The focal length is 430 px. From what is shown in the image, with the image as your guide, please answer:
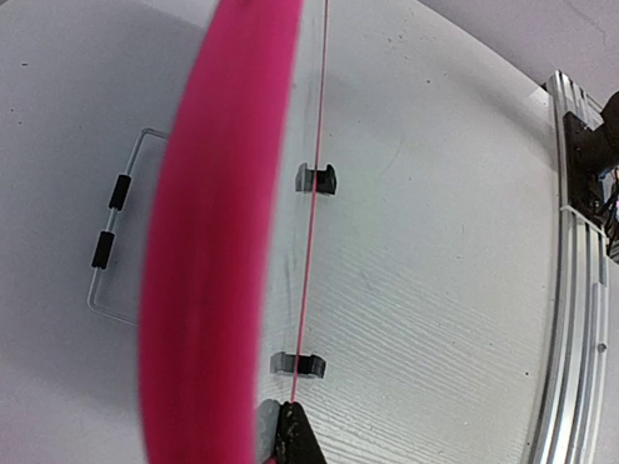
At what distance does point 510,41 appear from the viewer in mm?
623

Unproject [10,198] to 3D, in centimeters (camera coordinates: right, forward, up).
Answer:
(-22.7, 26.8, 2.3)

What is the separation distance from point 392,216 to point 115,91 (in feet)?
0.907

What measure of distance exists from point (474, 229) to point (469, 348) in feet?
0.412

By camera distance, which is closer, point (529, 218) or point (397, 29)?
point (529, 218)

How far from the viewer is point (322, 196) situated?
370 millimetres

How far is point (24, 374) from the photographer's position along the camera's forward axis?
229 mm

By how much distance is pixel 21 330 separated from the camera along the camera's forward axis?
23.9 cm

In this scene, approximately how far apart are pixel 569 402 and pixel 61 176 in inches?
20.63

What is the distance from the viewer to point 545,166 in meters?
0.524

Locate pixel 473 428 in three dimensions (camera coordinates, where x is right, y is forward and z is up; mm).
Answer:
(146, 330, -173)

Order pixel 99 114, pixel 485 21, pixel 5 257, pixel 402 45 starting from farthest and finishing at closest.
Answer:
pixel 485 21, pixel 402 45, pixel 99 114, pixel 5 257

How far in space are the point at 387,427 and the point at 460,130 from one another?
1.131 feet

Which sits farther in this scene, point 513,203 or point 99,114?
point 513,203

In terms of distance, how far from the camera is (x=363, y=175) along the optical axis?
0.396 m

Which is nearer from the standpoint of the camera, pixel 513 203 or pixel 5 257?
pixel 5 257

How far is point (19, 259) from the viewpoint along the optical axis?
0.255 metres

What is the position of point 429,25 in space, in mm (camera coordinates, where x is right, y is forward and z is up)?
(185, 568, 303)

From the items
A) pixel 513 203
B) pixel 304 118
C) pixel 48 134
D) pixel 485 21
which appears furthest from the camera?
pixel 485 21

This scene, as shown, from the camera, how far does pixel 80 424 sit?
0.232m

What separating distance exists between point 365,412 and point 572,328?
0.273 meters

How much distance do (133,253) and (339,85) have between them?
278 mm

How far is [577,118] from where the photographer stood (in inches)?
22.88
